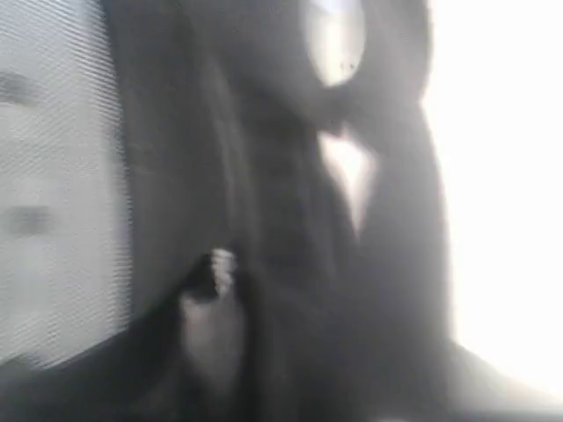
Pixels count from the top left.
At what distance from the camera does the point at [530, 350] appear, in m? Depth: 0.217 metres.
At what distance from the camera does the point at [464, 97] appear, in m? Depth: 0.208 metres.
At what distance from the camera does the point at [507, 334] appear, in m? Depth: 0.216 metres.
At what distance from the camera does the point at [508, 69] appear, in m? Depth: 0.206 metres.
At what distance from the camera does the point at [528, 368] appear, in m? Depth: 0.218 metres.
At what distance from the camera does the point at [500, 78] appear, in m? Depth: 0.207 metres.
